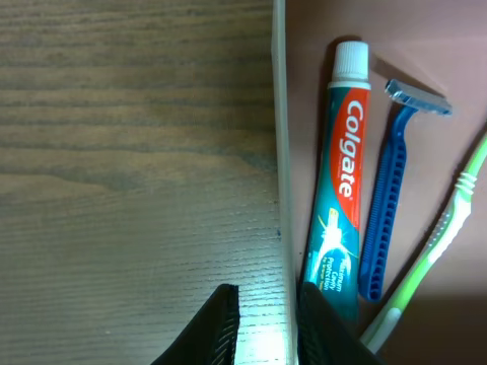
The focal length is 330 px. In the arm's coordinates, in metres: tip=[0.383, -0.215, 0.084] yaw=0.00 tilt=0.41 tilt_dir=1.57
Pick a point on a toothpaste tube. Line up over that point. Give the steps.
Toothpaste tube: pixel (333, 244)
Where the gripper would land: (258, 235)
Gap right in the image ≈ 0.039 m
Gap up in the image ≈ -0.002 m
Image right, in the arm's axes = (cos(yaw), sin(yaw)) = (cos(0.00), sin(0.00)) = (1.000, 0.000)
Image up, in the arm's axes = (-sin(yaw), cos(yaw)) = (0.000, 1.000)
Move = gap right · image right + gap up · image up = 0.039 · (1.000, 0.000) + (-0.002) · (0.000, 1.000) = (0.039, -0.002) m
New position = tip + move = (0.383, -0.215) + (0.039, -0.002) = (0.422, -0.217) m
Distance to move = √(0.039² + (-0.002)²) = 0.039 m
Lined up before the move (within 0.02 m)? 0.039 ≥ 0.02, so no
